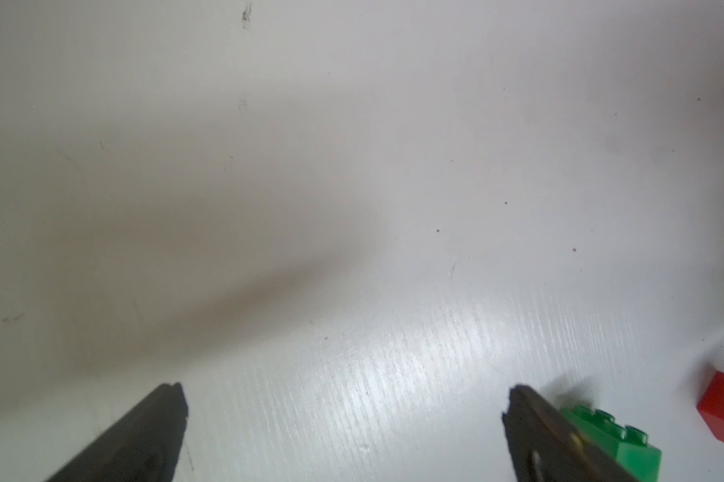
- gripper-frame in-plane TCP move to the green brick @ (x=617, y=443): right by 13.2cm and down by 7.7cm
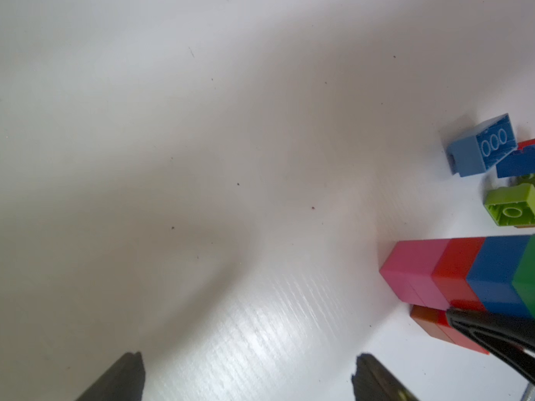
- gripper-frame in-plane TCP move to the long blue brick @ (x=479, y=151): right by 18.8cm and up by 4.1cm
